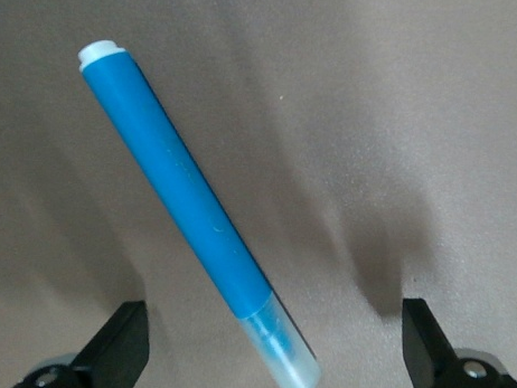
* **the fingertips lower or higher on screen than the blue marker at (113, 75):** lower
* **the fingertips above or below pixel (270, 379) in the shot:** above
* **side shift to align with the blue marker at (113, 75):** 4.7 cm left
